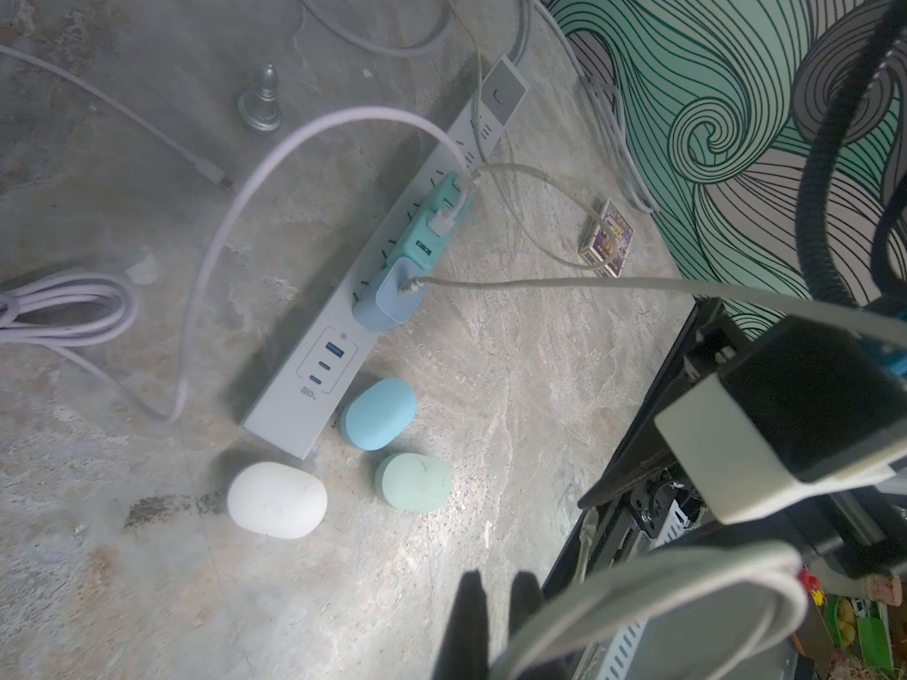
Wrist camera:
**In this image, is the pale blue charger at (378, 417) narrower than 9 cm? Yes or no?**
yes

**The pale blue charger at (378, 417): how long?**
58 mm

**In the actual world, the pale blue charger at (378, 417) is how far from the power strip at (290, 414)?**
61 mm

